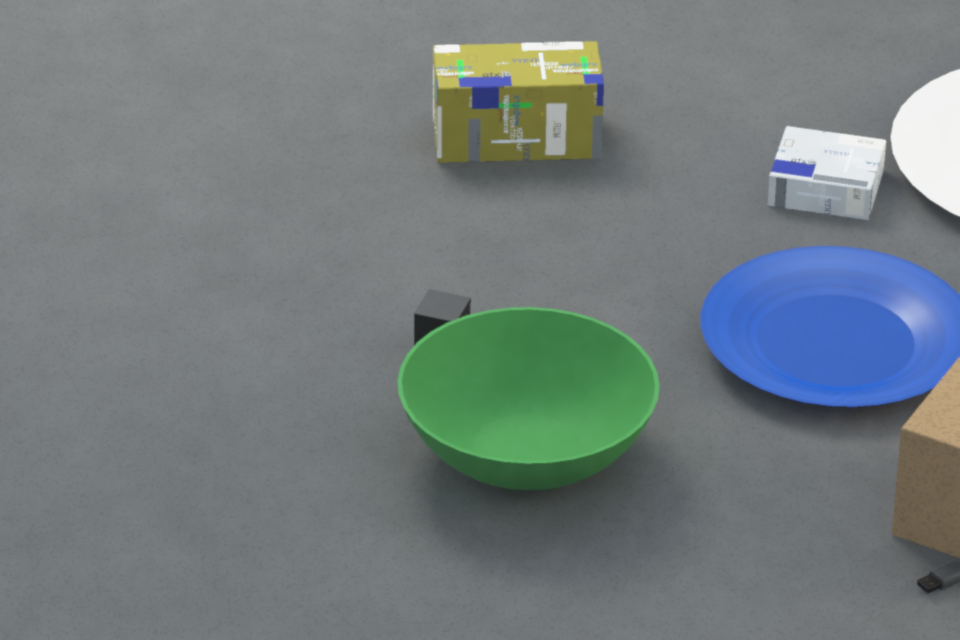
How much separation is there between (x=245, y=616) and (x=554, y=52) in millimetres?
649

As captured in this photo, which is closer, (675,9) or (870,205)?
(870,205)

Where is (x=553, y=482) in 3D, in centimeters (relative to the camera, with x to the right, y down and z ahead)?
(5.1, 11.2, 275.7)

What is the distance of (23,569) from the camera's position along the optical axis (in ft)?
8.943

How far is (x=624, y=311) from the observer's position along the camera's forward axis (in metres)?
2.978

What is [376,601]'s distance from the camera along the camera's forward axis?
2.702 meters

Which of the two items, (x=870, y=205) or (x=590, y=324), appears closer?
(x=590, y=324)

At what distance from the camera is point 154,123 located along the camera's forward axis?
125.26 inches

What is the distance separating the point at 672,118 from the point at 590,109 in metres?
0.102

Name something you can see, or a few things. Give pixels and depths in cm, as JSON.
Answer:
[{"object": "box", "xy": [517, 102], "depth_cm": 311.0}]

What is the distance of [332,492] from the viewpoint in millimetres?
2798

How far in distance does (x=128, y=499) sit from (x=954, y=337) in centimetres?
62.1

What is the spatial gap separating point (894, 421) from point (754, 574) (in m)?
0.206

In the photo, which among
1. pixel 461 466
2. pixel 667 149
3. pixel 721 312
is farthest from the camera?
pixel 667 149

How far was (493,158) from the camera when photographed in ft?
10.298

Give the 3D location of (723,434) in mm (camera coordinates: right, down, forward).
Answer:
(174, 82, 2856)

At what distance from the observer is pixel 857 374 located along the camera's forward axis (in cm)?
291.0

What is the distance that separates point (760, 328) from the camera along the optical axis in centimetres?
295.5
